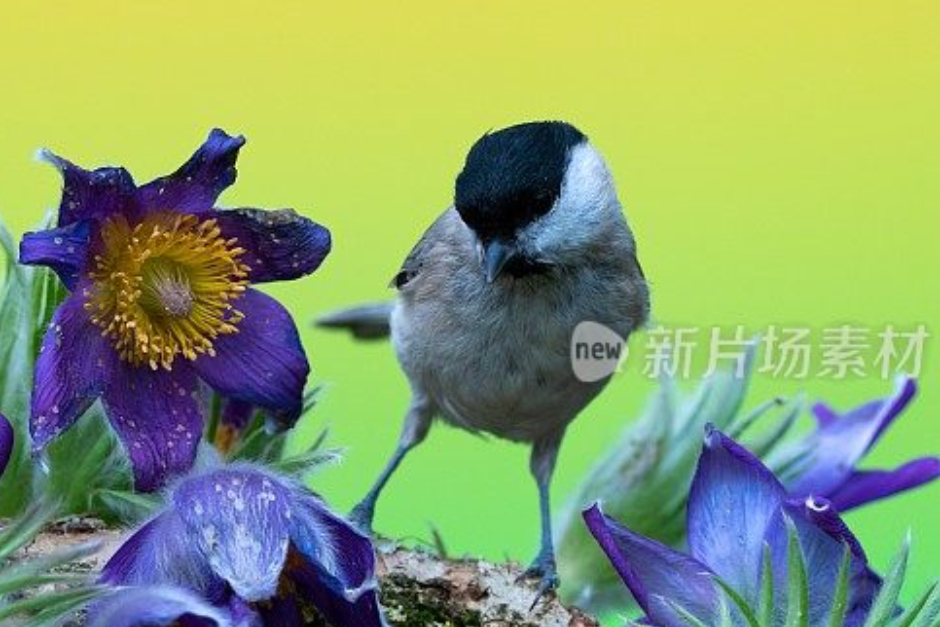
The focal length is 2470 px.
Which lies at a shorter distance from the camera: the marsh tit near x=512, y=302 or the purple pasque flower near x=168, y=304?
purple pasque flower
camera to pixel x=719, y=476 distance pls
In inches, please. Number only.
16.8
Give me the range from the camera to pixel x=526, y=602. In inches, please. Number only.
17.0
Pixel x=180, y=596 is how far from the camera, in inches? Number only.
15.0
